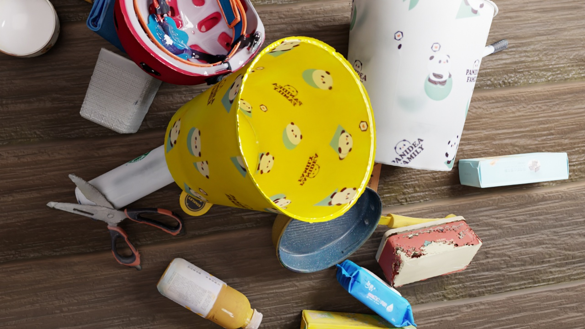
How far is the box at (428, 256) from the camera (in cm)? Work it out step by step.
Edges: (377, 262), (479, 237)
Real size ~ 18.3 cm
Apparent size = sqrt((479 - 377)**2 + (262 - 237)**2) = 105 px
Focal length ~ 420 px
Distance from the camera = focal length * real size / apparent size = 420 * 18.3 / 105 = 73.2 cm
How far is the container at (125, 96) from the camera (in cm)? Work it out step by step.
Edges: (132, 61), (102, 126)
Real size ~ 11.9 cm
Apparent size = sqrt((132 - 102)**2 + (126 - 61)**2) = 72 px
Distance from the camera = focal length * real size / apparent size = 420 * 11.9 / 72 = 69.4 cm
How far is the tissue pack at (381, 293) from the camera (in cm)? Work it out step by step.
Edges: (336, 265), (416, 324)
Real size ~ 17.8 cm
Apparent size = sqrt((416 - 336)**2 + (324 - 265)**2) = 99 px
Distance from the camera = focal length * real size / apparent size = 420 * 17.8 / 99 = 75.5 cm
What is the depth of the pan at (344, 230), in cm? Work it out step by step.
Edges: (277, 253), (398, 215)
Real size ~ 22.1 cm
Apparent size = sqrt((398 - 277)**2 + (253 - 215)**2) = 127 px
Distance from the camera = focal length * real size / apparent size = 420 * 22.1 / 127 = 73.1 cm
